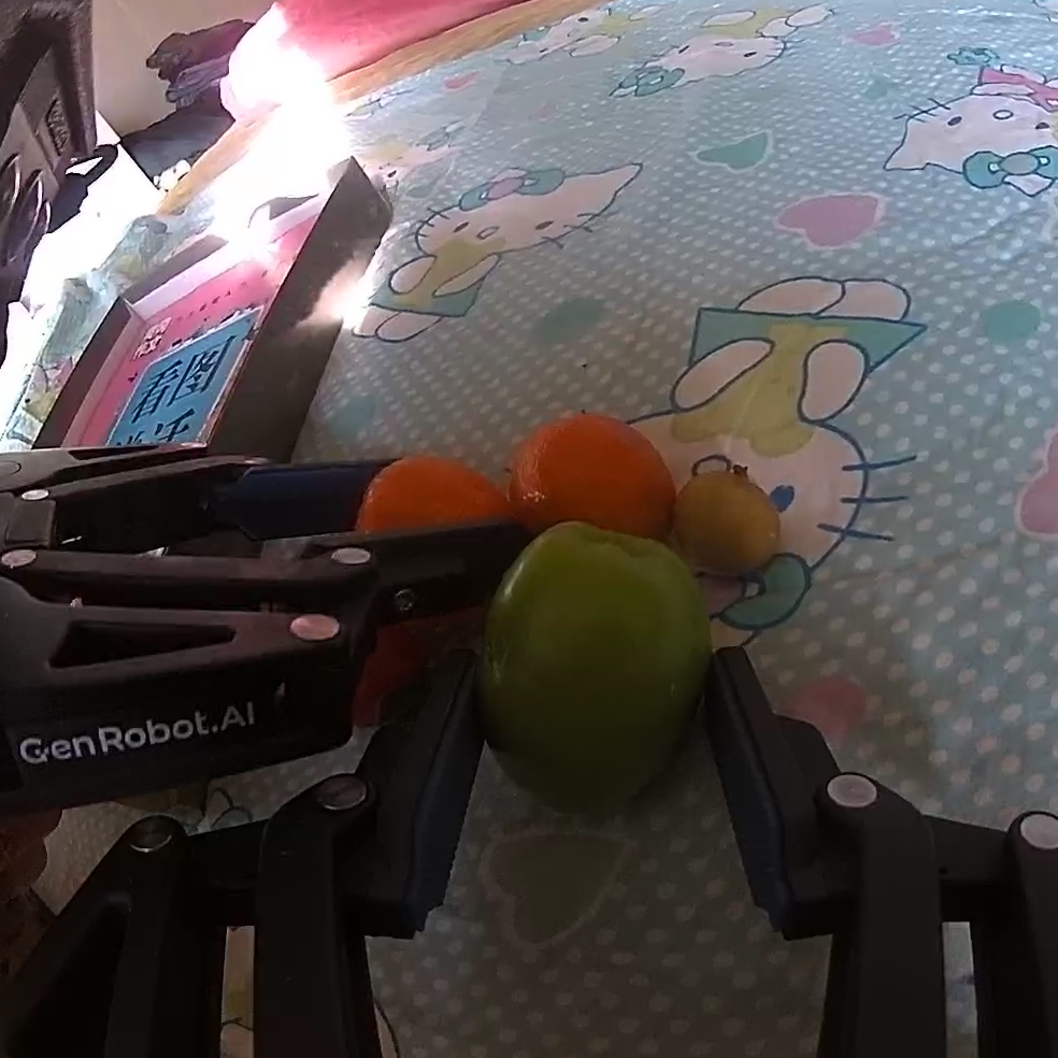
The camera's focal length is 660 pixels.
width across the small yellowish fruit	2.2 cm
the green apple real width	3.7 cm
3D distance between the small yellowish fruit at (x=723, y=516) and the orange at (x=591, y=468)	2.9 cm
